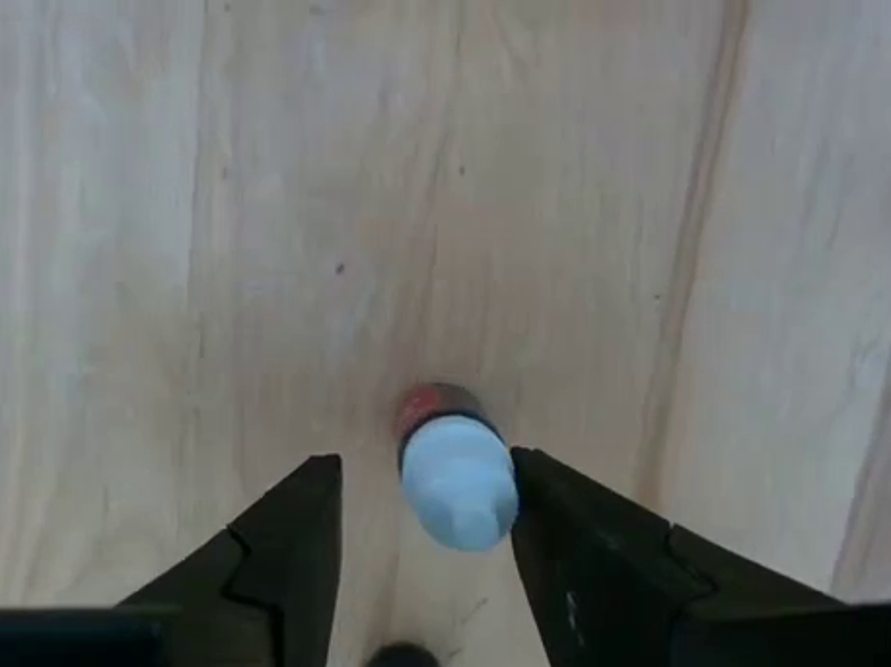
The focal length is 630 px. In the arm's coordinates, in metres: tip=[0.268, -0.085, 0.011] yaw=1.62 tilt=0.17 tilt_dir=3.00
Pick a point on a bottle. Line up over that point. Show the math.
Bottle: pixel (458, 473)
Where the gripper would land: (419, 466)
Gap right in the picture: about 0.002 m
Gap up in the picture: about 0.006 m
Picture right, in the arm's axes = (cos(yaw), sin(yaw)) = (cos(1.62), sin(1.62)) = (-0.049, 0.999)
Picture up, in the arm's axes = (-sin(yaw), cos(yaw)) = (-0.999, -0.049)
Move = gap right * picture right + gap up * picture up = 0.002 * (-0.049, 0.999) + 0.006 * (-0.999, -0.049) = (-0.006, 0.002) m
New position = tip + move = (0.268, -0.085) + (-0.006, 0.002) = (0.262, -0.083) m
Distance to move = sqrt((-0.006)^2 + 0.002^2) = 0.006 m
Already lined up (within 0.02 m)? 0.006 < 0.02, so yes
